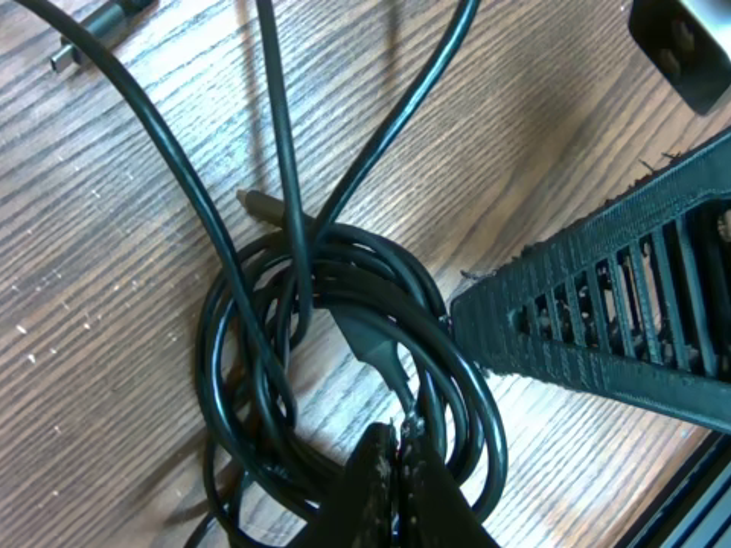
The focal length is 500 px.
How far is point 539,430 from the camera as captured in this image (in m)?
0.244

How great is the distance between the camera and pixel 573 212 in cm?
23.4

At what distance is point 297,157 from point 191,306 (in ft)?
0.232

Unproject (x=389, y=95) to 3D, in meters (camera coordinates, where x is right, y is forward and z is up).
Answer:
(0.010, 0.204, 0.074)

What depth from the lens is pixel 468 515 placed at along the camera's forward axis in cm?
6.0

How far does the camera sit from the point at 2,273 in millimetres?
178

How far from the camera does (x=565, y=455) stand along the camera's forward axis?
0.820 feet

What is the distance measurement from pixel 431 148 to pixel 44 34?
143 mm

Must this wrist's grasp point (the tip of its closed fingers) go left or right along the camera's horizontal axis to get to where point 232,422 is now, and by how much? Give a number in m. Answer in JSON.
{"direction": "left", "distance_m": 0.057}

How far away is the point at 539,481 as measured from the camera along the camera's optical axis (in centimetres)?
24.8

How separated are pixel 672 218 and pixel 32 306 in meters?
0.198

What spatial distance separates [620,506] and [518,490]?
69 mm

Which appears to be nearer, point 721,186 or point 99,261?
point 721,186

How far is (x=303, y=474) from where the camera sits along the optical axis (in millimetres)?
184

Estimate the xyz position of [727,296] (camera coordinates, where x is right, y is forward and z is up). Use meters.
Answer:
(0.070, 0.090, -0.004)

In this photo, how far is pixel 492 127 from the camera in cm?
21.8

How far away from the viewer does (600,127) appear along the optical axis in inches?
9.15

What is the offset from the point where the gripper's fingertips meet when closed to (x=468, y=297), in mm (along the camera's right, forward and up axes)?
(19, 25, 28)

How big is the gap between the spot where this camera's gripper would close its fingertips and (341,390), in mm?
122

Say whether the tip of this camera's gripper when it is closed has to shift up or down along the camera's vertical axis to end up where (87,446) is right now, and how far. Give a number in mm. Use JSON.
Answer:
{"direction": "down", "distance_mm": 30}

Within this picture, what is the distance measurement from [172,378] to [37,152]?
0.092 metres

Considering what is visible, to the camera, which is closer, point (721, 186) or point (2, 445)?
point (721, 186)

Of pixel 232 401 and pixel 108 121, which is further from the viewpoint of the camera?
pixel 232 401

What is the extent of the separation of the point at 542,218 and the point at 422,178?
64 millimetres

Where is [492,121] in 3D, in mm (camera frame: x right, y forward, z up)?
(57, 217, 69)
